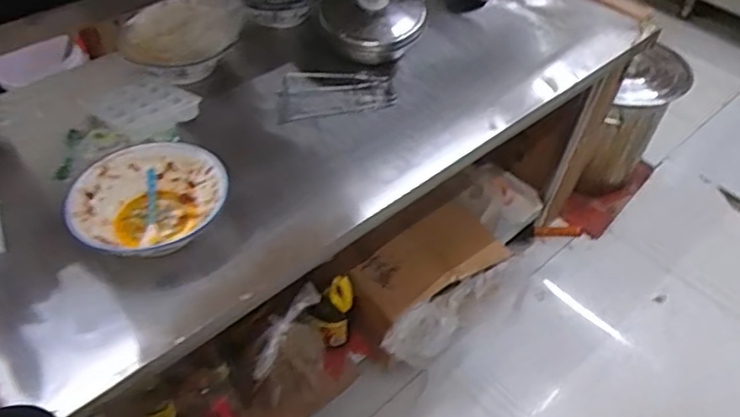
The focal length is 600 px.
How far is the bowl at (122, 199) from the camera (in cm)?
92.6
